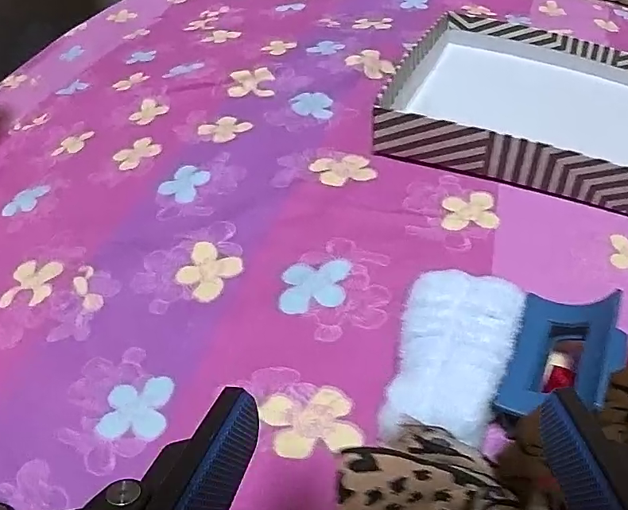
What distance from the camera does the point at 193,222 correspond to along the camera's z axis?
0.299m

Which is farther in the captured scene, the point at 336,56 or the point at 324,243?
the point at 336,56

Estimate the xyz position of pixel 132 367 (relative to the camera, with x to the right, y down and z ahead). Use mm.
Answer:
(-93, 55, 230)

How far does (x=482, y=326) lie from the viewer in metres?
0.179

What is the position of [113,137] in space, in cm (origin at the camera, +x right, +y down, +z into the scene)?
(-17.3, -9.8, 38.4)

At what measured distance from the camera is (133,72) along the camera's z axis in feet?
1.569

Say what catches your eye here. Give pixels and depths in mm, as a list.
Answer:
- white fluffy clip (449,360): 176 mm
- leopard bow (398,508): 138 mm

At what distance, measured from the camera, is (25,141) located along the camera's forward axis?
0.407 m

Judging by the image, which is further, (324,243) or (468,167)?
(468,167)

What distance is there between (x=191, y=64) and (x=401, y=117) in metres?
0.278

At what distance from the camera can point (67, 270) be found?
0.920ft

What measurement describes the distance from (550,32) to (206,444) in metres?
0.472

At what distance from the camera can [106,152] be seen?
37.0cm

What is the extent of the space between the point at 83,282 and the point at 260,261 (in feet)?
0.362

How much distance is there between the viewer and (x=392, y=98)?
334 millimetres

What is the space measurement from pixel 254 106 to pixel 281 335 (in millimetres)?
227

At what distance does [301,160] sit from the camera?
1.091 feet
